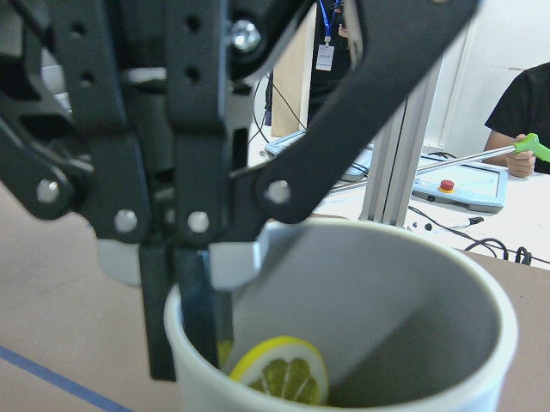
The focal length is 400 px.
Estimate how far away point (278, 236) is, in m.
0.152
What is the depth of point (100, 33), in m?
0.085
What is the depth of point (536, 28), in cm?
195.8
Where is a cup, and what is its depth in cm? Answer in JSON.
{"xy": [411, 326], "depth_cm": 15.0}
